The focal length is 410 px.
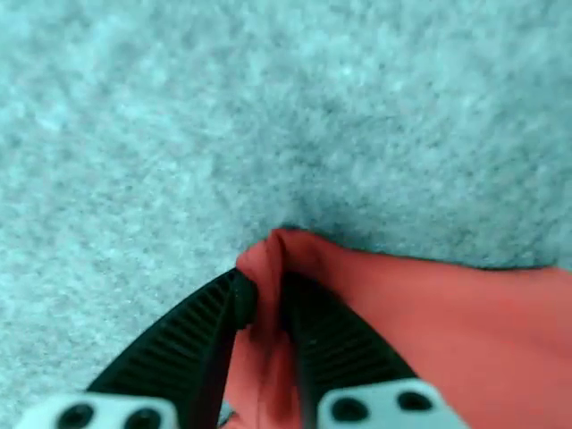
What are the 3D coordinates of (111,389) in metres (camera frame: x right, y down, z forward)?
(-0.032, 0.035, 0.080)

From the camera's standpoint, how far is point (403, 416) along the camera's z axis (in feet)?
0.24

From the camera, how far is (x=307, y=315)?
0.346ft

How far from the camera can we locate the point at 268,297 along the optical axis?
0.410 ft

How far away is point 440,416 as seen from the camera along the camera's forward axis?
0.237 feet

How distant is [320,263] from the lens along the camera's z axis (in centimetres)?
13.4

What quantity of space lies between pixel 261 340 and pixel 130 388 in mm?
56

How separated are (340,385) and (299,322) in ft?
0.08

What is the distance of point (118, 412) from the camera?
72mm

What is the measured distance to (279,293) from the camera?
0.12m

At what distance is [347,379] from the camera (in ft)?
0.28

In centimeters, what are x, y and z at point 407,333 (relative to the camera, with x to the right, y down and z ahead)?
(4.6, 4.4, 14.2)

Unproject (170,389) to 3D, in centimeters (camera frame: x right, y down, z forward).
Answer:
(-2.1, 3.6, 8.1)

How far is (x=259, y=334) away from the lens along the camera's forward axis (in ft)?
0.43

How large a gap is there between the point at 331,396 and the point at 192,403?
0.085 ft

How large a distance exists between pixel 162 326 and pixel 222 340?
0.02 m

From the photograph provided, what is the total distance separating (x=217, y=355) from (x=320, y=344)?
25 millimetres
